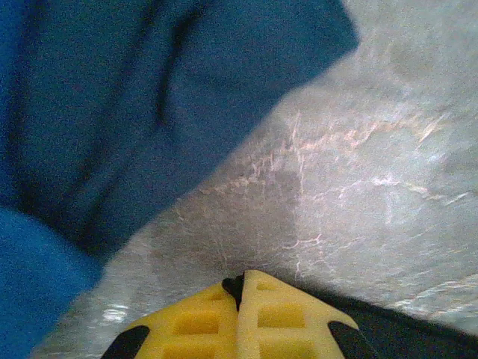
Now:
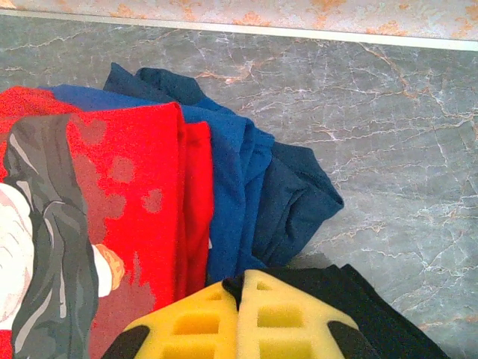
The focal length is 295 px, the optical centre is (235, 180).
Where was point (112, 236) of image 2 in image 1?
out of view
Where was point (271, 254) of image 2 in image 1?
[104, 190]
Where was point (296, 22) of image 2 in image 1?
out of view
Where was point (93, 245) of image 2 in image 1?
out of view
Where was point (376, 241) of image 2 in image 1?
[414, 162]
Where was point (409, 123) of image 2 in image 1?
out of view
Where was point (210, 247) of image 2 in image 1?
out of view
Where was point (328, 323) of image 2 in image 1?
on the gripper
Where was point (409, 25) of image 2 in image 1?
out of view
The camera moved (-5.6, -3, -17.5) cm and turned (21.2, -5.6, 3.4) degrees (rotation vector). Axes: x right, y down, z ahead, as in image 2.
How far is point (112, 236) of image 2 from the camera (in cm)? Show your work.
In image 1: out of view, so can't triangulate
Estimated depth ~ 18.7 cm
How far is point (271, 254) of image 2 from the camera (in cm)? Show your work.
In image 1: (104, 190)
Lens distortion: small
Corrected for the turn = (104, 190) rotated by (-21.2, 5.6, -3.4) degrees = (132, 311)
Disparity in x = 132 - 271 = -139 px
Pixels from centre = 132 - 235 = -103 px
Depth = (focal length * move right - pixels from centre * move ahead) / disparity = (295 * (-5.6) - (-103) * (-17.5)) / (-139) = (-1652 - 1802.5) / (-139) = -3454.5 / (-139) = 24.9 cm
